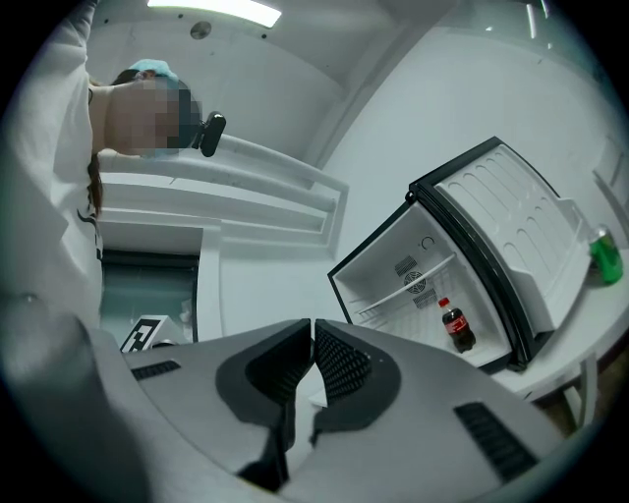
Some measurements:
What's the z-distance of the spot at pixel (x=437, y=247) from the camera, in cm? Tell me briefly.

Roughly 44 cm from the viewpoint.

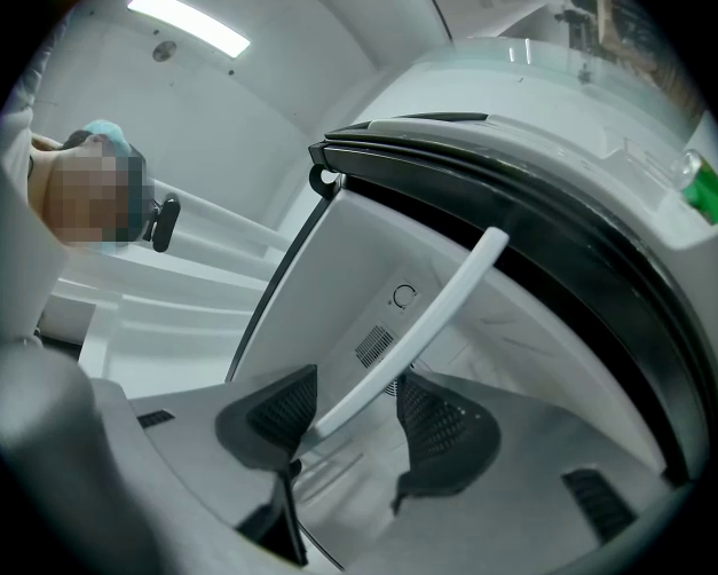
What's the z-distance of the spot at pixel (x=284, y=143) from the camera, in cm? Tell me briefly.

Roughly 149 cm from the viewpoint.

